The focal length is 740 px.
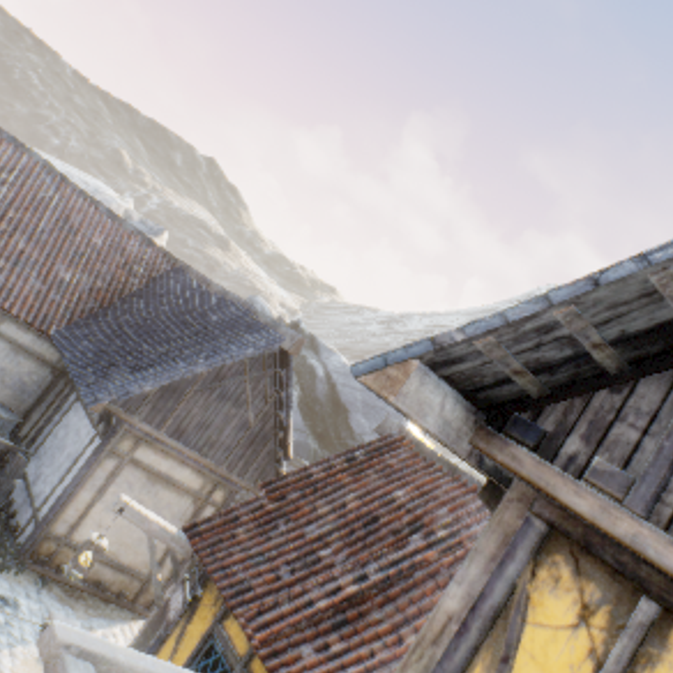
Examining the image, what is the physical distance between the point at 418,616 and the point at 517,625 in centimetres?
569

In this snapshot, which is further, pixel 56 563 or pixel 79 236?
pixel 79 236

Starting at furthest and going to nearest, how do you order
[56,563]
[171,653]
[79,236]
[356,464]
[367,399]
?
[367,399] > [79,236] > [56,563] > [356,464] > [171,653]

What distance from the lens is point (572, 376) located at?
3.79 meters

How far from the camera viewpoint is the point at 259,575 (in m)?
9.94

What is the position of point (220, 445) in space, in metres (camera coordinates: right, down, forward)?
(-2.30, 2.09, 15.46)

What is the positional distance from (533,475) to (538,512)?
0.97 feet

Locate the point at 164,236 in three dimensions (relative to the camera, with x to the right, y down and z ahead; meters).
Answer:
(-9.00, -5.46, 39.07)

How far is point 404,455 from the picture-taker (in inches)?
473

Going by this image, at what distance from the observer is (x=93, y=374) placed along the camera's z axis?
48.0ft

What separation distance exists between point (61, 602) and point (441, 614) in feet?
38.2

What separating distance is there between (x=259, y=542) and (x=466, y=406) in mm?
7051

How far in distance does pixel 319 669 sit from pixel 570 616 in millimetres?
5523

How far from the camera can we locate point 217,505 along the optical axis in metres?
15.8

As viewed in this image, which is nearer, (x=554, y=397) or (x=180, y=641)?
(x=554, y=397)

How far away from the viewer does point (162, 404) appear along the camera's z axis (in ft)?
47.8

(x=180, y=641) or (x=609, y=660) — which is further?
(x=180, y=641)

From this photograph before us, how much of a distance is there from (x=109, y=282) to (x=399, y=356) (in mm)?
16289

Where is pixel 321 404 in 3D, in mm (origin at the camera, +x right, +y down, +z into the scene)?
(-599, 2858, 34078)

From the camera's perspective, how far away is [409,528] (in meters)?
10.3

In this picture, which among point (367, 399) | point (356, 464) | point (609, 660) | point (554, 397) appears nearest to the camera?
point (609, 660)

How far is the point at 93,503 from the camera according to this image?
47.4 feet

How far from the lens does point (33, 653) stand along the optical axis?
1206cm
